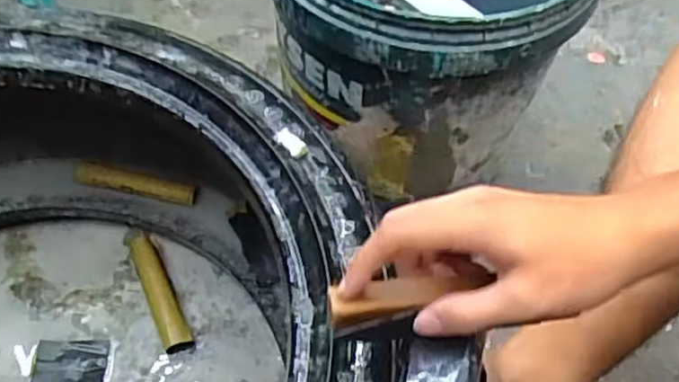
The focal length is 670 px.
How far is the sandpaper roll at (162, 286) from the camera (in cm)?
72.4
